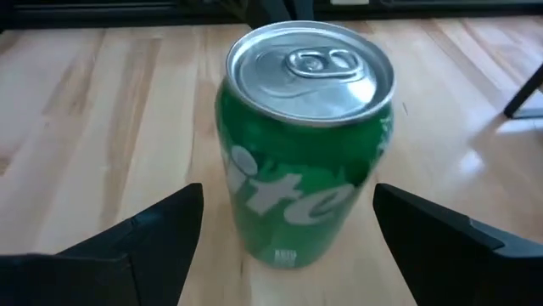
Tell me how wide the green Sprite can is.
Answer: approximately 57 millimetres
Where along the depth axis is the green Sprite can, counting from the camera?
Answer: approximately 85 millimetres
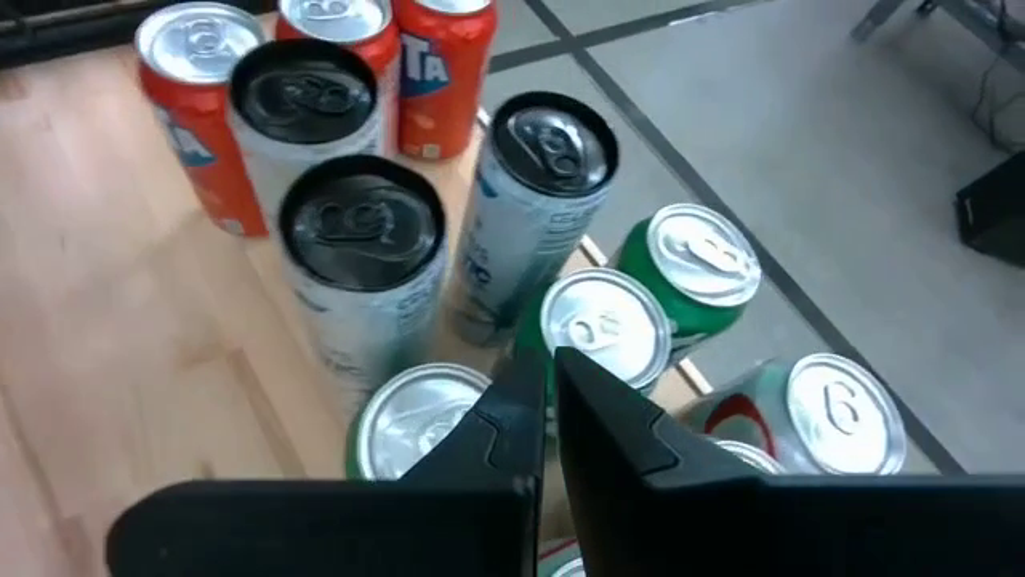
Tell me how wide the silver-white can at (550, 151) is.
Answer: approximately 48 millimetres
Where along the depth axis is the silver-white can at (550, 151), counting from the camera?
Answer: approximately 202 millimetres
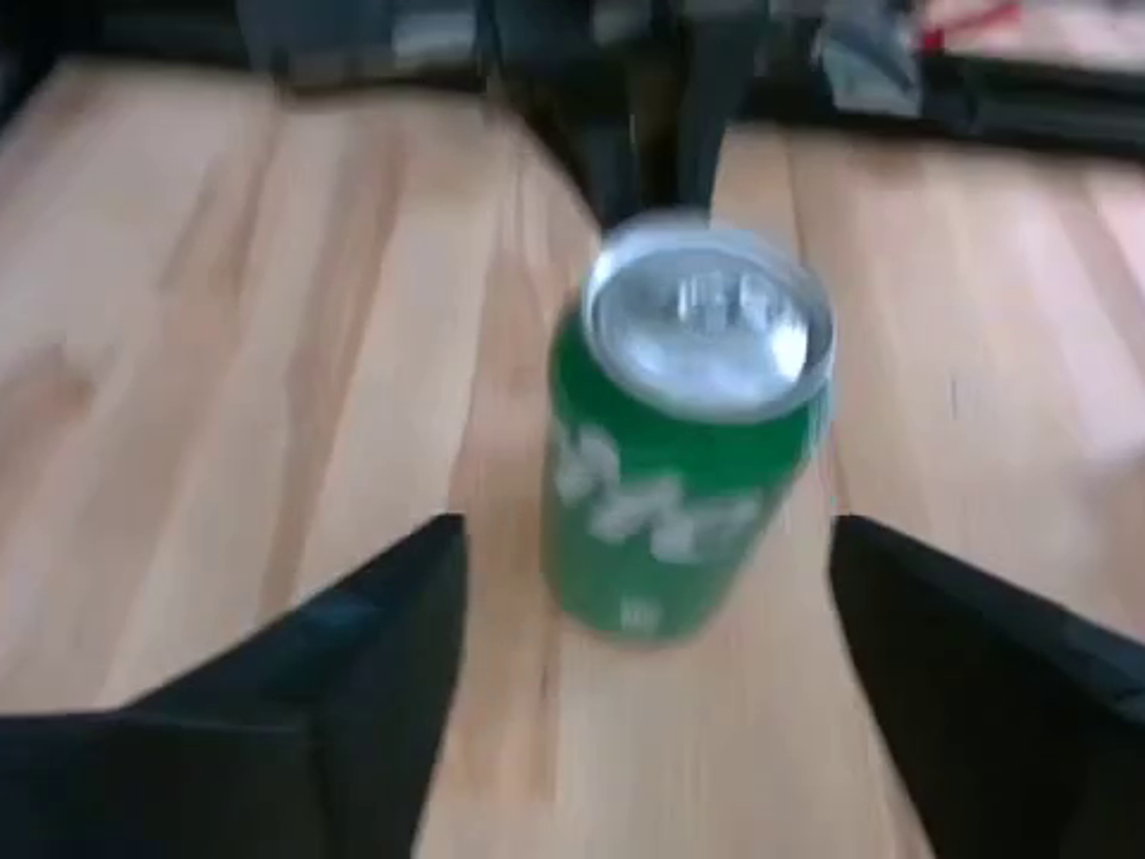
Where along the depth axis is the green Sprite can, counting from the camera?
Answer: approximately 157 millimetres
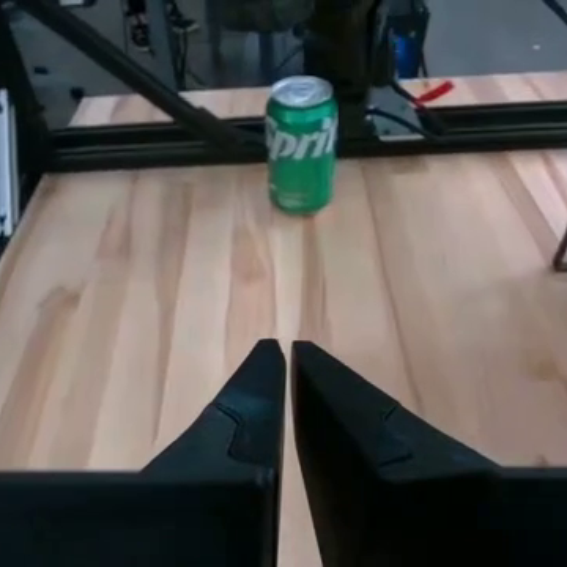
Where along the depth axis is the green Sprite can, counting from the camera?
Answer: approximately 443 millimetres
